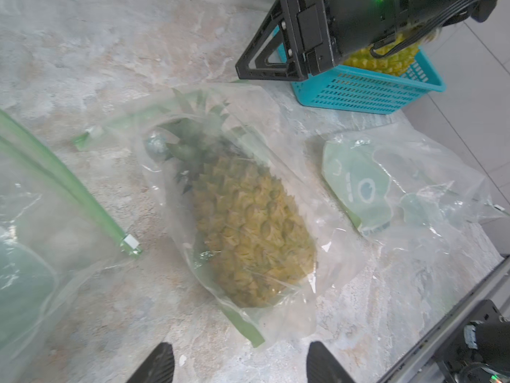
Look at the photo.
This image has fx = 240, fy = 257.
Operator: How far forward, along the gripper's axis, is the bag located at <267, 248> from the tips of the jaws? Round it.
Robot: About 0.11 m.
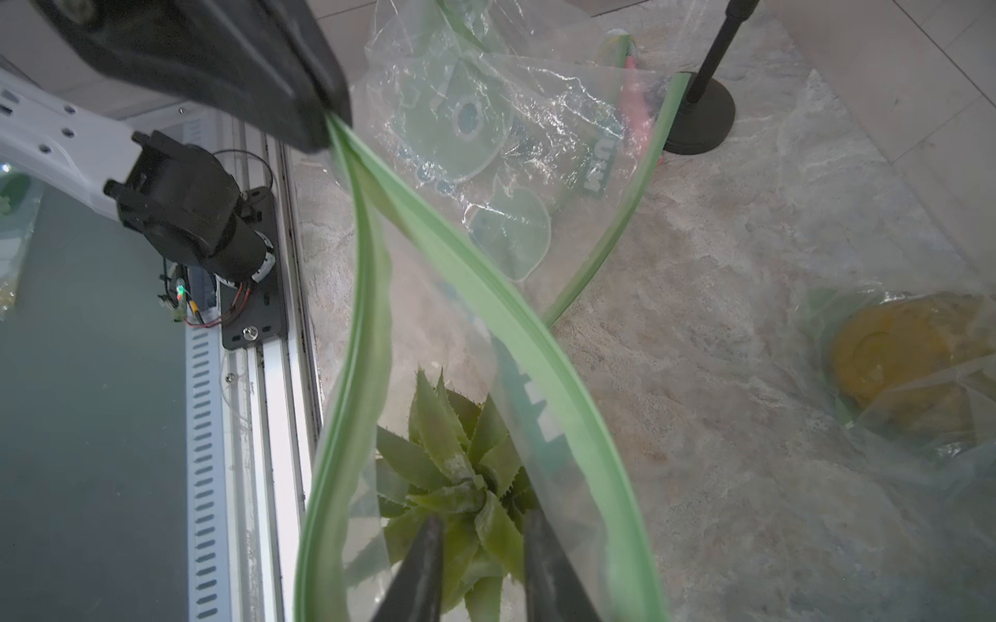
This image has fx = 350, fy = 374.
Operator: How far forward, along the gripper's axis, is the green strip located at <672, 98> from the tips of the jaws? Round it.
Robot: About 0.28 m.
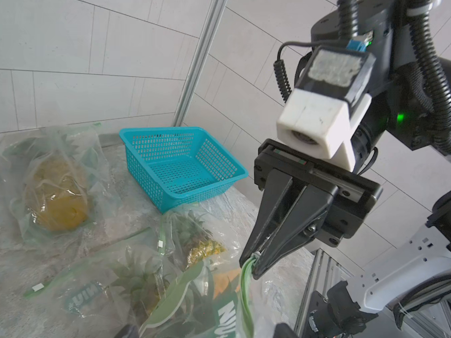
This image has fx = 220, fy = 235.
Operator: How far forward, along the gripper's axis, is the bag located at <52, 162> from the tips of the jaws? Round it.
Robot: About 0.32 m.
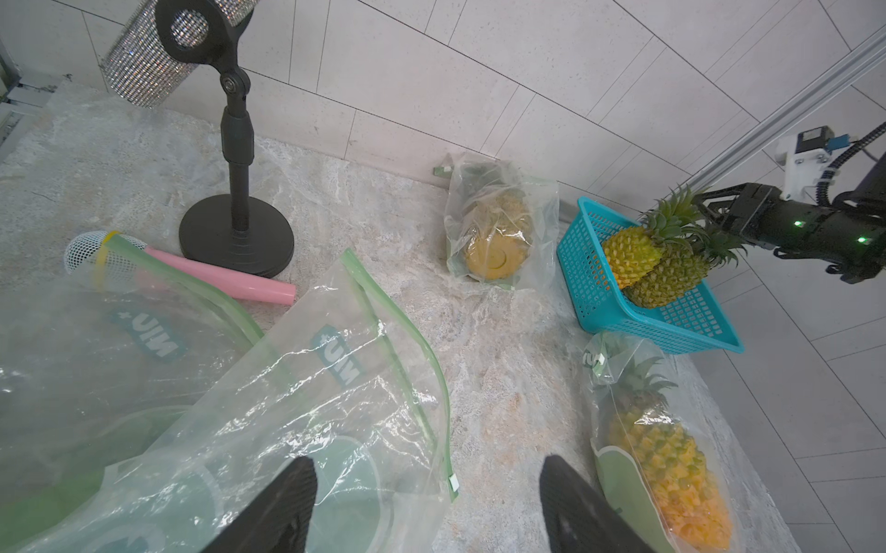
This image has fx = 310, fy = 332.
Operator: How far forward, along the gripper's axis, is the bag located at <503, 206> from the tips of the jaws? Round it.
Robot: About 0.37 m.
